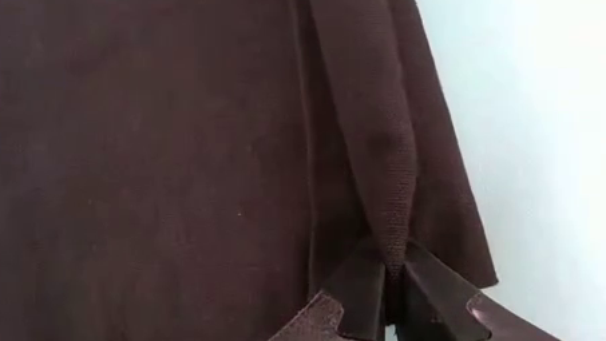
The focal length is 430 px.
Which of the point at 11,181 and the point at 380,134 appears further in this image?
the point at 11,181

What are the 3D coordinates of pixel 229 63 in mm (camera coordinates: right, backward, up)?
(-23, -143, 34)

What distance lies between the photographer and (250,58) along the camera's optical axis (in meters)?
0.142

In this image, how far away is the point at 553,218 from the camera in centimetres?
11.3

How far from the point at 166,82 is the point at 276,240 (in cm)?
6.3

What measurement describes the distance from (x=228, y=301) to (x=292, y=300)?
2.1 centimetres

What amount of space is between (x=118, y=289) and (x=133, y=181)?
3.4 cm

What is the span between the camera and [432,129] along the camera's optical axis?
0.114 metres

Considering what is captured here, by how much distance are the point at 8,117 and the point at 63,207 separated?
0.120 ft

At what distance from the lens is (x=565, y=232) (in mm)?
112

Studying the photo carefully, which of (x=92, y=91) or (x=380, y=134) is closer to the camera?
(x=380, y=134)

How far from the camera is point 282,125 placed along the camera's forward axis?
0.442ft

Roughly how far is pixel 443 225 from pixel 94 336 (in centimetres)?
11.2

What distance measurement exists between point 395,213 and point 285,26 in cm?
7.4

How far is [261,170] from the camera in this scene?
13.5cm

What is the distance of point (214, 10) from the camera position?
0.146 meters

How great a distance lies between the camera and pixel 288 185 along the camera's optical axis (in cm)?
13.1

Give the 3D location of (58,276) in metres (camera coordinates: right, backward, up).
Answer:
(-0.078, -0.145, -0.034)

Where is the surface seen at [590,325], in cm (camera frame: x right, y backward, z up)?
(7.9, -10.9, -4.3)

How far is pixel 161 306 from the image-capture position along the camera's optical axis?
0.136m

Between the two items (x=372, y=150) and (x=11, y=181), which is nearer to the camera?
(x=372, y=150)
